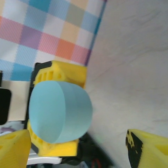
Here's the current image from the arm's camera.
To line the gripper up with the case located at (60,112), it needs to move 0.4 inches left.
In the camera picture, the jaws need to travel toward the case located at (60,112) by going up.
